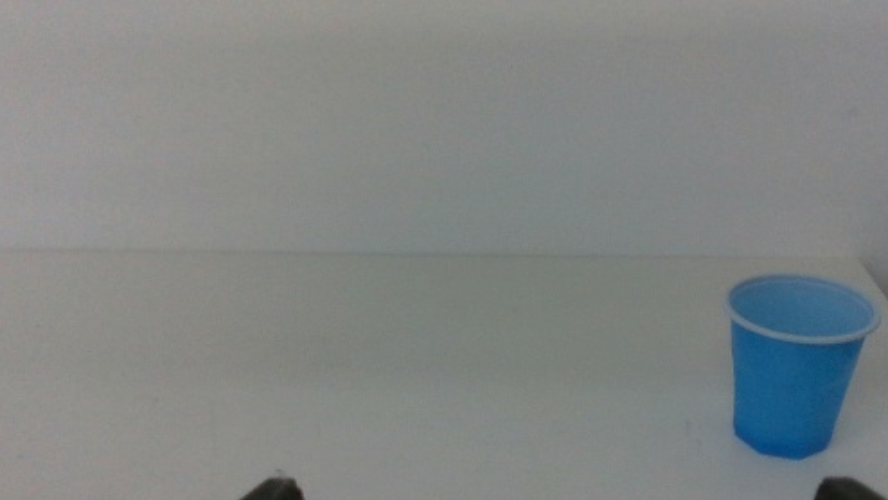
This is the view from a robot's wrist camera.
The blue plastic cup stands 7.8 centimeters high.
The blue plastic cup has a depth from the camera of 36.1 centimeters.
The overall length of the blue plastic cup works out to 9.1 centimeters.
